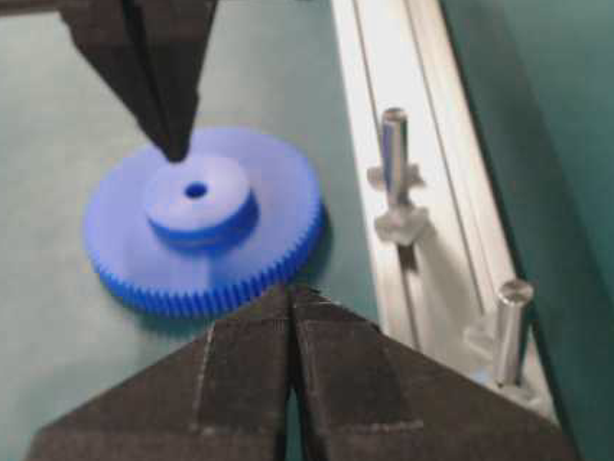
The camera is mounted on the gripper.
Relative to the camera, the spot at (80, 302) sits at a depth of 46.0 centimeters.
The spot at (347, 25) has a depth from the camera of 56.5 centimeters.
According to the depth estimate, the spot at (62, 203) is 51.5 centimeters from the camera.
